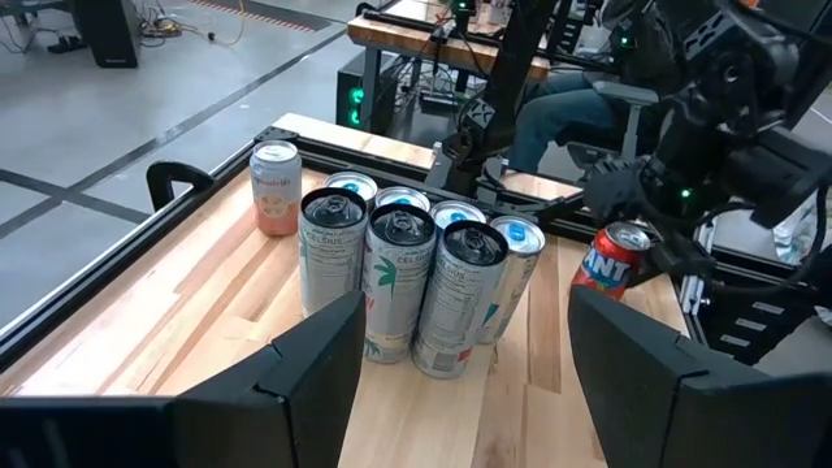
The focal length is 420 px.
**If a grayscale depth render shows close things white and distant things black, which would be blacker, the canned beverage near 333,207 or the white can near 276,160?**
The white can

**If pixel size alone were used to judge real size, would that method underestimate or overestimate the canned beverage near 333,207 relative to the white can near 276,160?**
Overestimate

